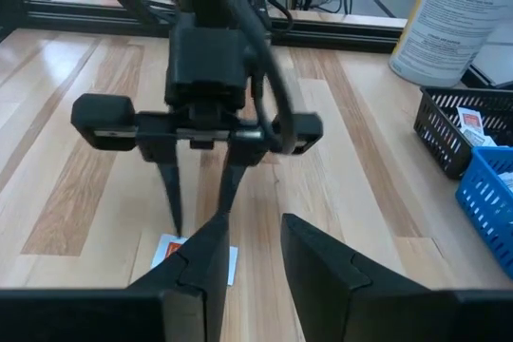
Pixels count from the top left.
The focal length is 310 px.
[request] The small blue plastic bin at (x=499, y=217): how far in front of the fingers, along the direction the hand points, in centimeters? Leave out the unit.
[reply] 12.9
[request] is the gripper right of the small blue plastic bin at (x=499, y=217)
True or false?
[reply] false
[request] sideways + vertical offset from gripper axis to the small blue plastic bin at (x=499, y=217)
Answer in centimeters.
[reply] right 21.6, down 6.8
